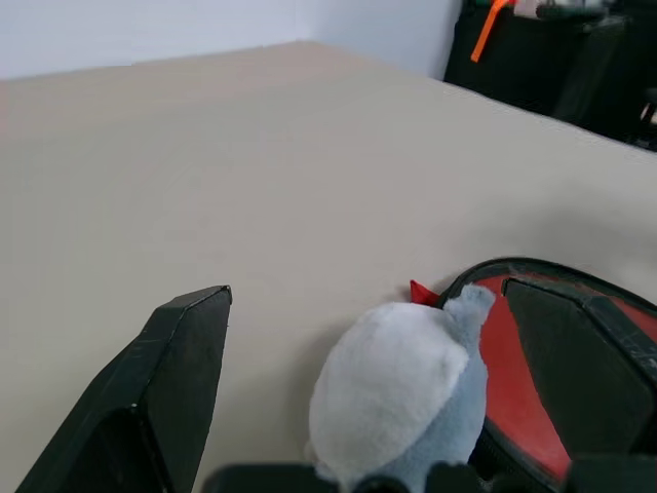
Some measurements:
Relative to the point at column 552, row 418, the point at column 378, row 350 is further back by 5 centimetres.
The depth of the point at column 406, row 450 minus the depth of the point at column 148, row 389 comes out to 6 centimetres.
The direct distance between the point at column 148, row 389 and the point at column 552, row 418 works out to 8 centimetres.
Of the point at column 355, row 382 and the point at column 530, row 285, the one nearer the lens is the point at column 530, row 285.
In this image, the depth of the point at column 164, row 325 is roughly 7 centimetres.
